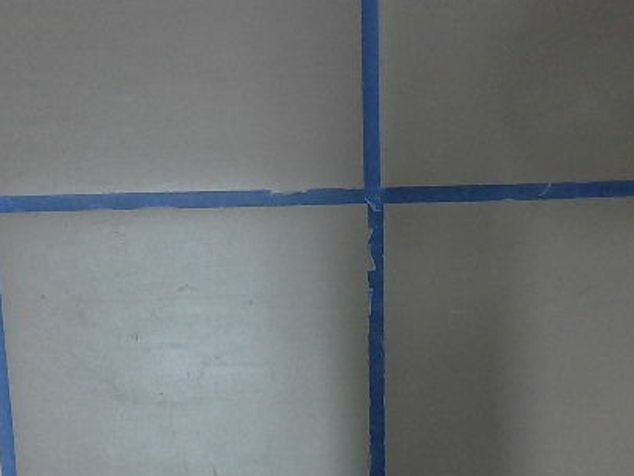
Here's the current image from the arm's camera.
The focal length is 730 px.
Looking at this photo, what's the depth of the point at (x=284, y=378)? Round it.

Close to 46 centimeters.

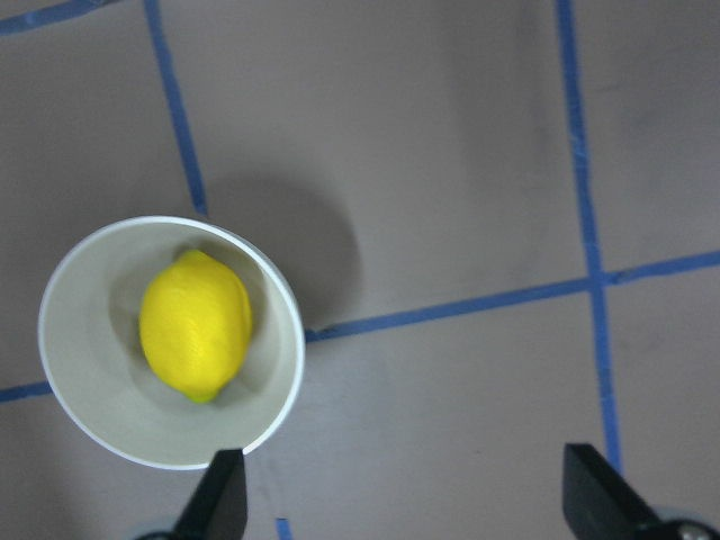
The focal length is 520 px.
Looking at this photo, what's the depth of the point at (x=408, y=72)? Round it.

Close to 32 centimeters.

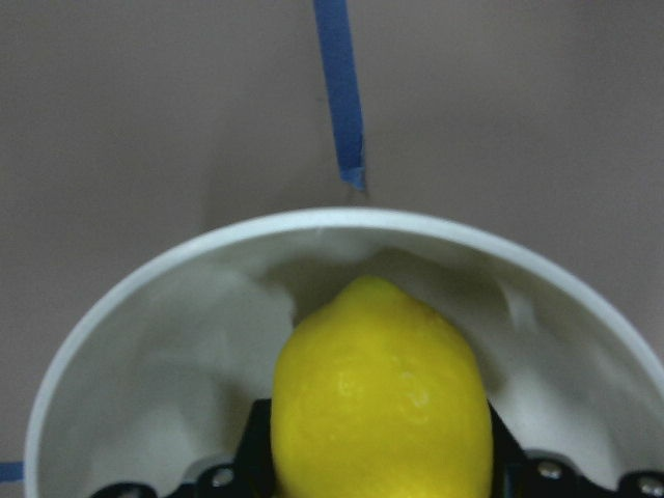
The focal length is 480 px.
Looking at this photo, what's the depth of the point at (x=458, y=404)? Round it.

Close to 12 centimeters.

